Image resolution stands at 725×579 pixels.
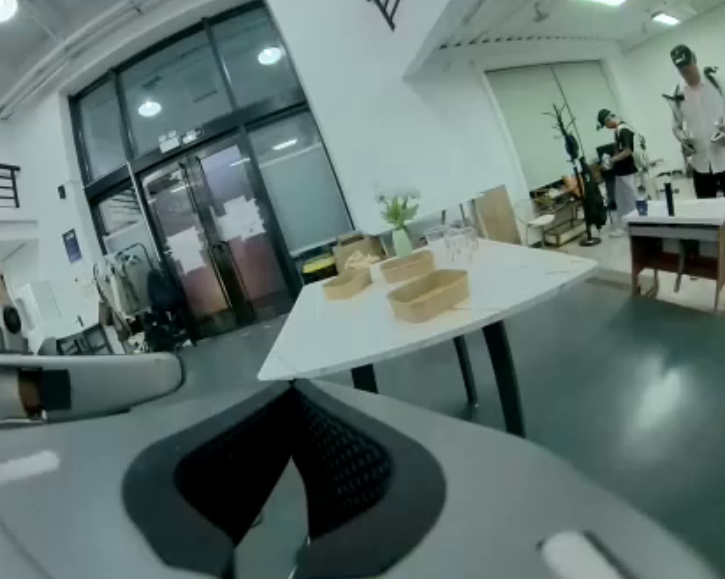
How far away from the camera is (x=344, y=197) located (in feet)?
10.50

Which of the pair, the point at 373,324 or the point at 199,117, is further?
the point at 199,117

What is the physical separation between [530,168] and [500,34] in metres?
1.88

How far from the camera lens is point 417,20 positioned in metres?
1.91

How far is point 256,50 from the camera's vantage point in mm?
2560

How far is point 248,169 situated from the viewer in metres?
2.94

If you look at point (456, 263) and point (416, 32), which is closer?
point (456, 263)

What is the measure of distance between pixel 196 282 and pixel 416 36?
13.099 ft

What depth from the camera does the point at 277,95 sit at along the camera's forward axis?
274.5 centimetres

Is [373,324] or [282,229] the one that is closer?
[373,324]

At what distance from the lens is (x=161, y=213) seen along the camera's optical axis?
2.84 meters

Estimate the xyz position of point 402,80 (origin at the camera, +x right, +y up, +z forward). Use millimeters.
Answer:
(623, 2548, 2782)

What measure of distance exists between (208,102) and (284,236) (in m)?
2.14

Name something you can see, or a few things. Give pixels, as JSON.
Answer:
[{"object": "containers", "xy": [428, 293]}]

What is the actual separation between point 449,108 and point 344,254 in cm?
233.1

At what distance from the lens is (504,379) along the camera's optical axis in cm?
71.4

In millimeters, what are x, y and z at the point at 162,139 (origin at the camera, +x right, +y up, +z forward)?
(-2576, 1965, 2522)

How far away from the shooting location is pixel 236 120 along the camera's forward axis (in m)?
2.70
